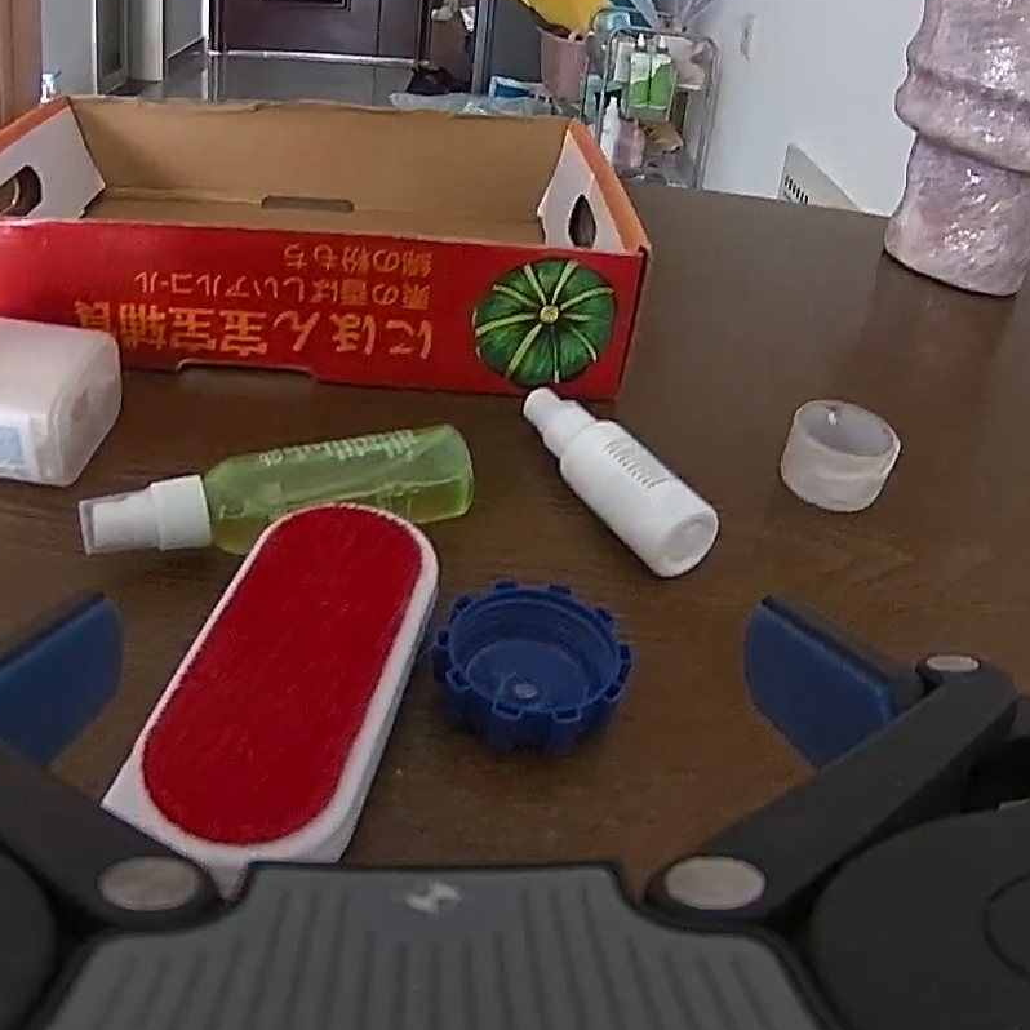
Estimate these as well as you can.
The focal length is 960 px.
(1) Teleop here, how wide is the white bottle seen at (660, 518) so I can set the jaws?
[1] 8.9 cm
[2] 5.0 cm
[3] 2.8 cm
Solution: 3
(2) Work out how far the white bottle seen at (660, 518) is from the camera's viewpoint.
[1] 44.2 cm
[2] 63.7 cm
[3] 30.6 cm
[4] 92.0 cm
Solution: 3
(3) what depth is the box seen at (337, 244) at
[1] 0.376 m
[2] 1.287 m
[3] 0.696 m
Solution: 1
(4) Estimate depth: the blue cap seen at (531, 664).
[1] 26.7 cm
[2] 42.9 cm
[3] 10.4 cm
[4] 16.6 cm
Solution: 1
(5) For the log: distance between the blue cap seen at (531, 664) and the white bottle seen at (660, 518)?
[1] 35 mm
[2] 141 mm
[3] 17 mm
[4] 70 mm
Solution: 4
